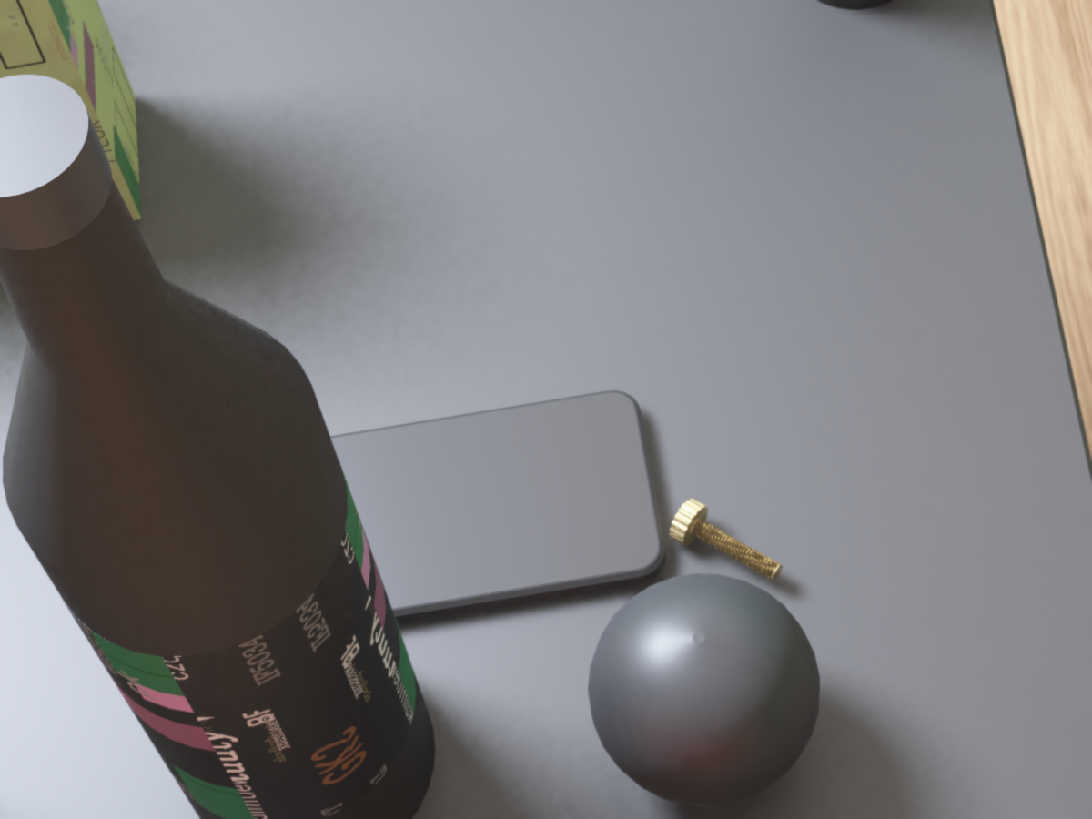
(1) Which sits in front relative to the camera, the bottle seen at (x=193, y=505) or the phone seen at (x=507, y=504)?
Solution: The bottle
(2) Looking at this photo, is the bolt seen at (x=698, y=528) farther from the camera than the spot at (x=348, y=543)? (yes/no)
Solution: Yes
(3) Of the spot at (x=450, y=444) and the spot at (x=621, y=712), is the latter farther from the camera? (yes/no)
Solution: No
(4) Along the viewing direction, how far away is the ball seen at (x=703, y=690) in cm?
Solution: 61.2 cm
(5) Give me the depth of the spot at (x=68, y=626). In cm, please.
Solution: 71.6 cm
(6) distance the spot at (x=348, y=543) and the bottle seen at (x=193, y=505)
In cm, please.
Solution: 6.6 cm
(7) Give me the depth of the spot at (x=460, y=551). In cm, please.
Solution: 70.6 cm
